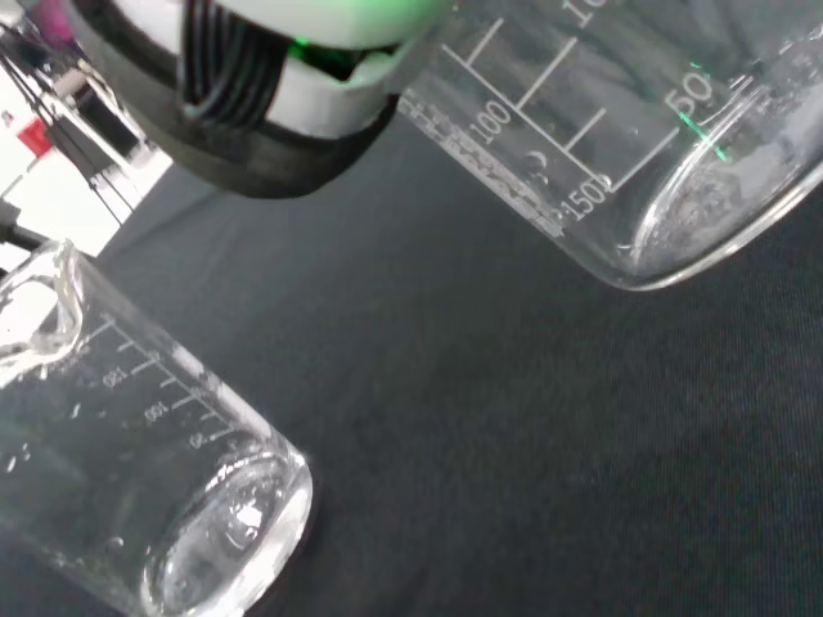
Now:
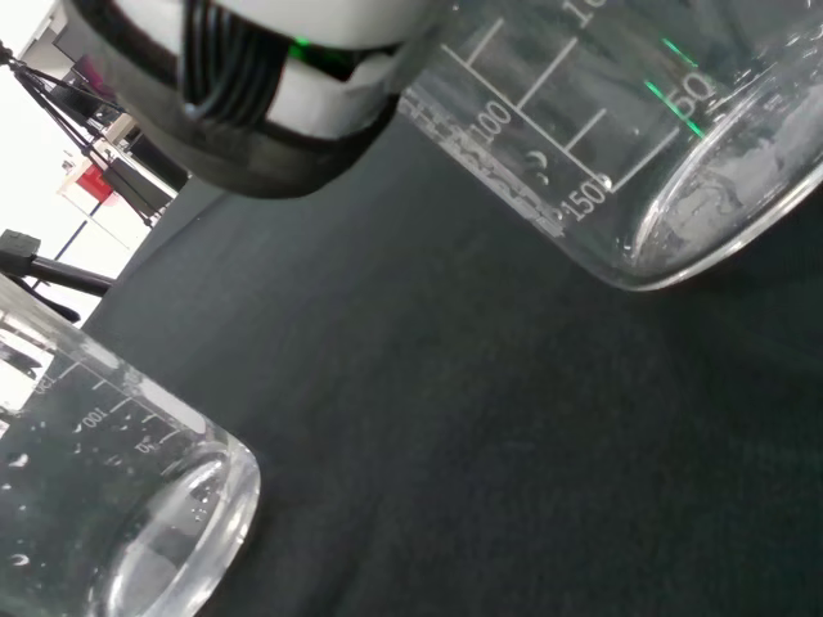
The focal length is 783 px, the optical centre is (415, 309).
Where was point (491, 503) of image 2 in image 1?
[557, 527]
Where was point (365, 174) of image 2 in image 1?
[389, 197]
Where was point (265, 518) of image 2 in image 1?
[320, 520]
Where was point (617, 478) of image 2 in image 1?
[677, 518]
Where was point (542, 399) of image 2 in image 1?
[599, 441]
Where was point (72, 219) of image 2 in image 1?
[7, 175]
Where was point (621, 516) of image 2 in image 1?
[683, 549]
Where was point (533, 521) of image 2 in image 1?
[599, 546]
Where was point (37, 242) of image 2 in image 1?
[17, 211]
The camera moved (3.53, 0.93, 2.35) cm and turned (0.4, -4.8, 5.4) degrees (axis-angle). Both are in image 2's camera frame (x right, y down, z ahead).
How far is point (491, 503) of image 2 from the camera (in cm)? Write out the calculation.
In image 1: (557, 527)
Lens distortion: small
With the camera's turn undone = (557, 527) rotated by (-0.4, 4.8, -5.4) degrees = (647, 520)
Shift in x = 647 - 491 = 156 px
Pixels from centre = 647 - 415 = 232 px
Depth = (focal length * move right - pixels from centre * move ahead) / shift = (783 * 3.53 - 232 * 2.35) / 156 = (2763.99 - 545.2) / 156 = 2218.79 / 156 = 14.2 cm
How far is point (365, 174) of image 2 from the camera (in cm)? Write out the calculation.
In image 1: (389, 197)
Lens distortion: small
With the camera's turn undone = (389, 197) rotated by (-0.4, 4.8, -5.4) degrees = (444, 202)
Shift in x = 444 - 365 = 79 px
Pixels from centre = 444 - 415 = 29 px
Depth = (focal length * move right - pixels from centre * move ahead) / shift = (783 * 3.53 - 29 * 2.35) / 79 = (2763.99 - 68.15) / 79 = 2695.84 / 79 = 34.1 cm
